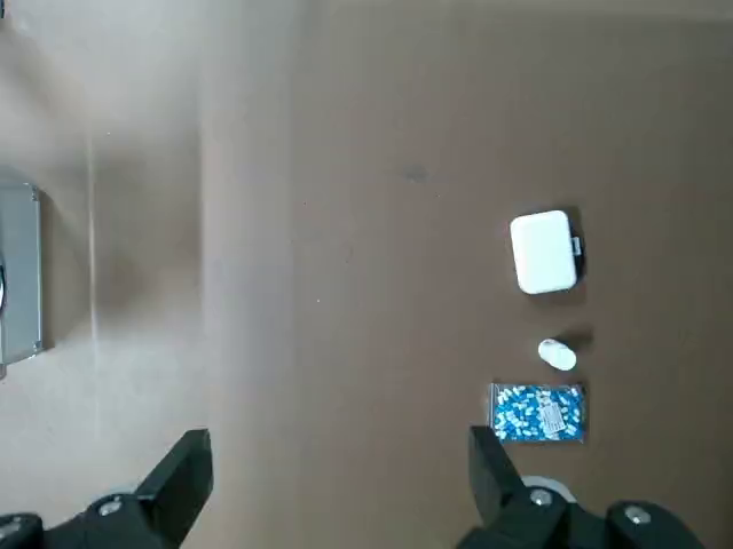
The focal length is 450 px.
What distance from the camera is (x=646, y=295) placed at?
2.098 ft

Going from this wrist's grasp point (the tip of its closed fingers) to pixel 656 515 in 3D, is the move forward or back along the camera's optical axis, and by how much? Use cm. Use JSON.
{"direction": "back", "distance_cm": 6.7}

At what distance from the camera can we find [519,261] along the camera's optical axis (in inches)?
24.41

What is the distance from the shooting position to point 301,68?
0.623 meters

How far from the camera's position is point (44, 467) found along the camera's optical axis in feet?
2.187

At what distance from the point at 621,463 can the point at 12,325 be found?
2.900 ft

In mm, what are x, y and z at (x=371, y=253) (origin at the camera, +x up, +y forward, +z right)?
(33, 639, 5)

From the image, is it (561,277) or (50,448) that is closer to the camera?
(561,277)

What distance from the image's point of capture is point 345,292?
644mm

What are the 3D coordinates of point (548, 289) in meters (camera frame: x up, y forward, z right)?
(-0.019, 0.607, 0.247)

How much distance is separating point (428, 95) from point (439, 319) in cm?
32.0

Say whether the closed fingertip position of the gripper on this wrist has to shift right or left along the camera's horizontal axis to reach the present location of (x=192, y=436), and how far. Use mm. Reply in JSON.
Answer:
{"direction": "left", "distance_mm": 46}

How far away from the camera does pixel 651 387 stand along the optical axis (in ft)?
2.128

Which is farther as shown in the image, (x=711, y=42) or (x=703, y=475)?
(x=703, y=475)

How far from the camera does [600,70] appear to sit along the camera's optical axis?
2.033 feet

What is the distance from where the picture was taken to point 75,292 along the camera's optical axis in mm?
648

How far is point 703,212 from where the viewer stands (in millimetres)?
631

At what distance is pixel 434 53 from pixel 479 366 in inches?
17.84

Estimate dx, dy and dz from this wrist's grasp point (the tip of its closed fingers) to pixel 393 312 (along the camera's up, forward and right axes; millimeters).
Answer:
(2, 489, 45)

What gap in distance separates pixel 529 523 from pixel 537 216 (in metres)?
0.569

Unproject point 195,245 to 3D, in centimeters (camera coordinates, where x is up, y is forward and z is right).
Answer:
(4.5, 64.1, -25.0)

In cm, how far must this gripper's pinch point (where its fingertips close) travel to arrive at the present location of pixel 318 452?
54.9

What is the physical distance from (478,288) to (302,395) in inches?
11.82

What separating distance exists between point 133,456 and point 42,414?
5.89 inches
